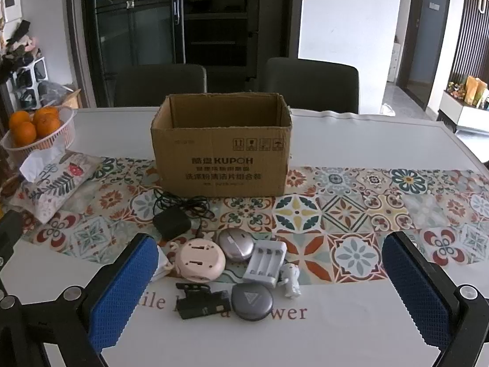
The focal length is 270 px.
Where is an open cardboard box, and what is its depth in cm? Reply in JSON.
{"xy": [221, 153], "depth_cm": 43.6}
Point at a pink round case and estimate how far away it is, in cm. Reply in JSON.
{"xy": [201, 259], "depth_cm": 35.3}
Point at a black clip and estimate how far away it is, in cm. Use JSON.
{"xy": [201, 303], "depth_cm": 30.6}
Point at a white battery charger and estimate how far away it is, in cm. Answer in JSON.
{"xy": [265, 261], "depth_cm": 38.1}
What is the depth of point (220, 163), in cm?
44.8
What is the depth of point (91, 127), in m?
0.72
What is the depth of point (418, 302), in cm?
7.3
